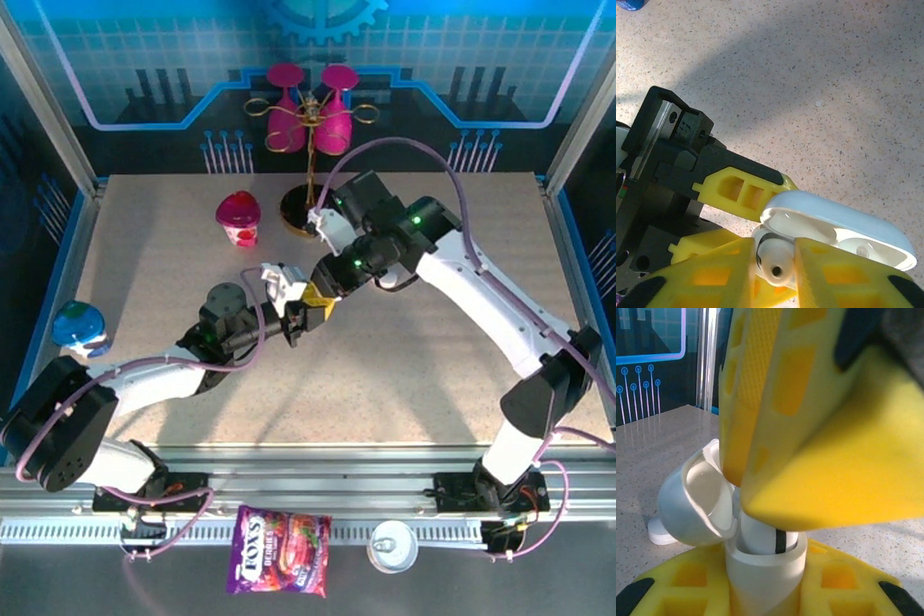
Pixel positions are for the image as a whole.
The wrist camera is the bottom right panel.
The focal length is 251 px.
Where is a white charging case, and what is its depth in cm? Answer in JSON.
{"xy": [765, 568], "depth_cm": 5.4}
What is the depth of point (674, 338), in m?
0.65
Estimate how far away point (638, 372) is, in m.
0.59
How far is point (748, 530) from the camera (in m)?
0.06
